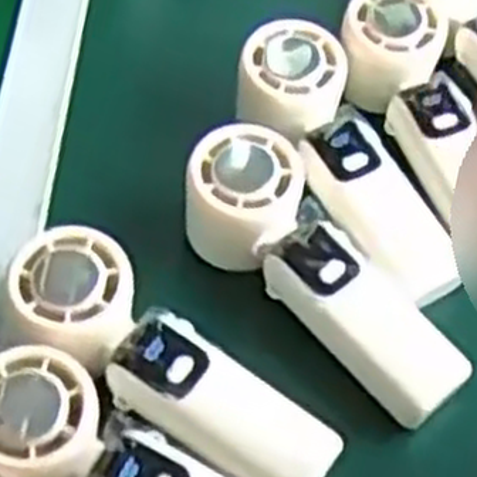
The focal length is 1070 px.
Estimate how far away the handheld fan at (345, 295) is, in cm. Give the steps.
Endpoints: (197, 142), (425, 421)
True size ≈ 17.4 cm
Size in the image = √((425 − 197)² + (421 − 142)²) = 360 px
Distance = focal length × true size ÷ size in the image = 1070 × 17.4 ÷ 360 = 51.7 cm
